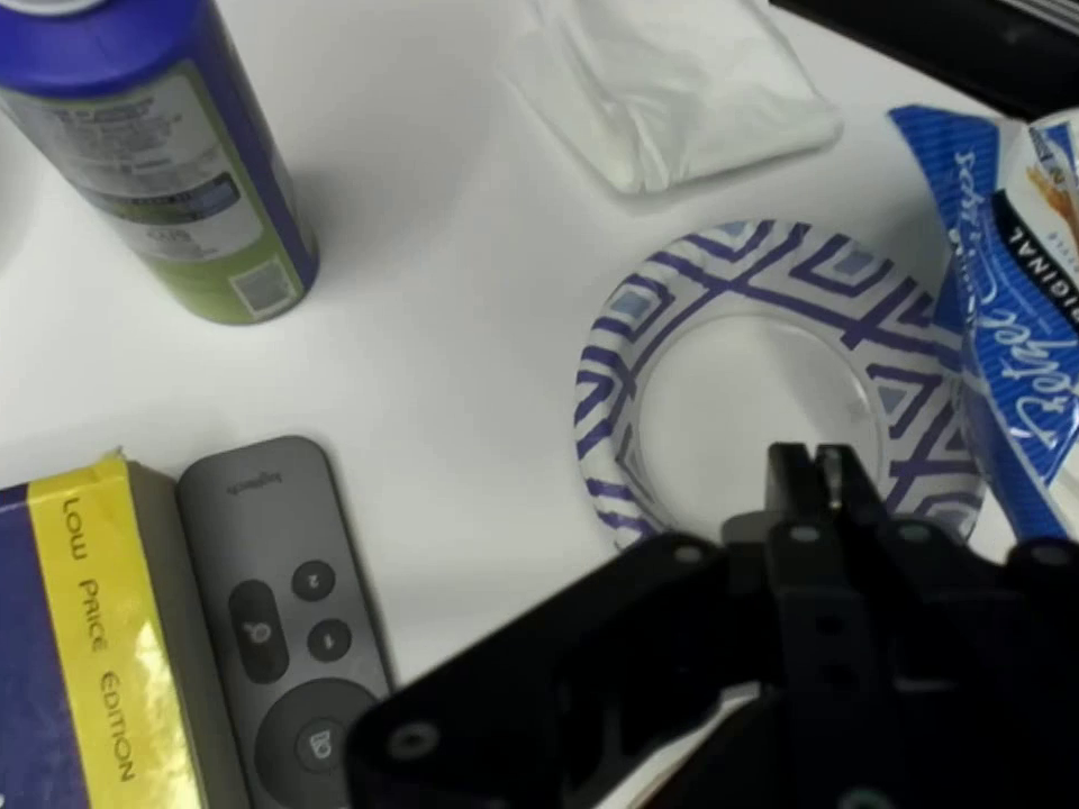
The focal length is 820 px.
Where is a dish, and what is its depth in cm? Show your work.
Pixel: (742, 393)
Endpoints: (577, 387), (942, 374)
Size in the image = sqrt((942 - 577)**2 + (387 - 374)**2) = 365 px
True size ~ 14.0 cm
Distance from the camera = focal length * true size / size in the image = 820 * 14.0 / 365 = 31.5 cm
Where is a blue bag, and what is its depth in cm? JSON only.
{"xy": [1023, 326], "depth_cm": 25.7}
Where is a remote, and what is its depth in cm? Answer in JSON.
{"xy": [271, 607], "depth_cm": 25.8}
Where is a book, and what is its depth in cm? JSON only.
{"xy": [47, 663], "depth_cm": 21.2}
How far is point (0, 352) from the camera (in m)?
0.268
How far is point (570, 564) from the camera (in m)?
0.287
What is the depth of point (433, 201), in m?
0.312
